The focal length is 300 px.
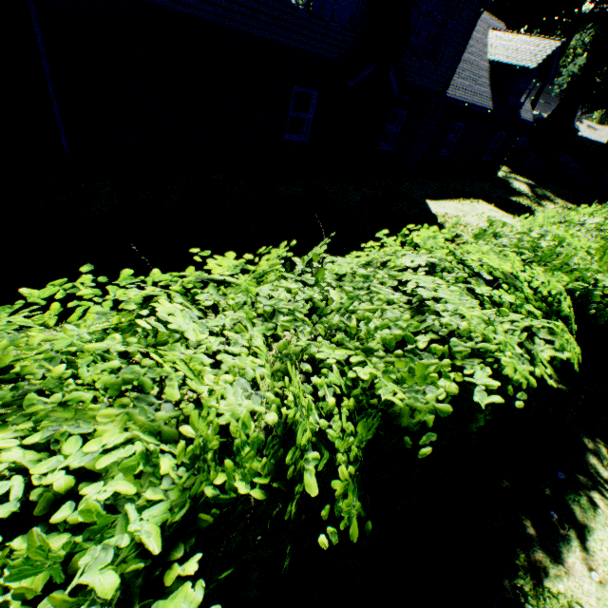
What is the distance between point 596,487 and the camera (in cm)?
451

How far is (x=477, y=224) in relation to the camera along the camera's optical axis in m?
12.1

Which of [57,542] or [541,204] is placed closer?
[57,542]

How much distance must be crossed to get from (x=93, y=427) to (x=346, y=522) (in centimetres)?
132

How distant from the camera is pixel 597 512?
4.05m

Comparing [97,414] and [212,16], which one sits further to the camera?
[212,16]

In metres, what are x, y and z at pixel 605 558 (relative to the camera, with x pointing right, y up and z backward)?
(3.61, -3.04, -3.64)

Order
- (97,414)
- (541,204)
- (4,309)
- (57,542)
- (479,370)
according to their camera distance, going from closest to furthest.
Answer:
(57,542) → (97,414) → (4,309) → (479,370) → (541,204)

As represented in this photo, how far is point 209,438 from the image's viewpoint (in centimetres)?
142

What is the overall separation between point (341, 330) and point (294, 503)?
3.78 feet

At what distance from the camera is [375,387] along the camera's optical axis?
2.01 metres

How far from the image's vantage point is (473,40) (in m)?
16.5

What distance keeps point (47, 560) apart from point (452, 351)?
2.31m

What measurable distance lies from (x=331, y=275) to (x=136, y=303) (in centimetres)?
186

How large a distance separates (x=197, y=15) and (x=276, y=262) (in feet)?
28.1

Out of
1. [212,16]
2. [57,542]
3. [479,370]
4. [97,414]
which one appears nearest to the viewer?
[57,542]

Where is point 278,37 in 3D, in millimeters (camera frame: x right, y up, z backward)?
(-729, 7718, -8805)

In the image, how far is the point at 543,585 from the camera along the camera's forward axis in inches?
129

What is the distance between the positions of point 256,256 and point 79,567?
6126 millimetres

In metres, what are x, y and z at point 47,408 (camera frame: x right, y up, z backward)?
(-1.23, -0.50, -1.45)

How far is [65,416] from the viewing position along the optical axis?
1534mm

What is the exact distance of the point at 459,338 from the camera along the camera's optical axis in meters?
2.38

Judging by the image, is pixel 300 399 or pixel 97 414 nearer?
pixel 300 399
